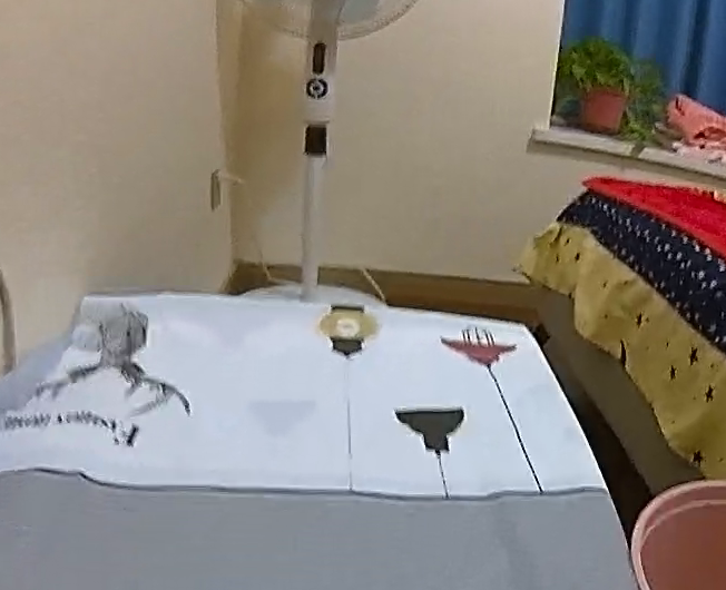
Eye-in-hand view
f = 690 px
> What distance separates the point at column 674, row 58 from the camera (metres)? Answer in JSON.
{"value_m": 2.22}
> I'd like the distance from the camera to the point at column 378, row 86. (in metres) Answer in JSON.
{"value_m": 1.65}
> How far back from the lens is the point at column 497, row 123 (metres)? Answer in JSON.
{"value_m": 1.70}
